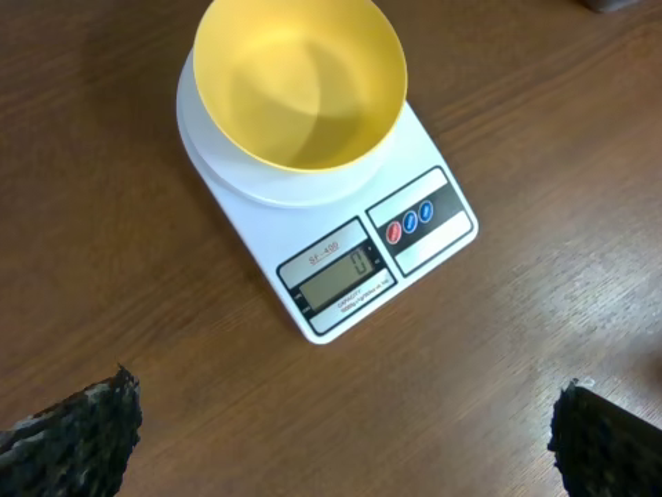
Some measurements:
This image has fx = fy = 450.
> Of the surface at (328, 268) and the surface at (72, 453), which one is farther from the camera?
The surface at (328, 268)
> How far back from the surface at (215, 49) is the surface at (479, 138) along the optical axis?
About 98 mm
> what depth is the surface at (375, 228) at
About 313 mm
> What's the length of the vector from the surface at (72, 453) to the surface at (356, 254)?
About 244 mm
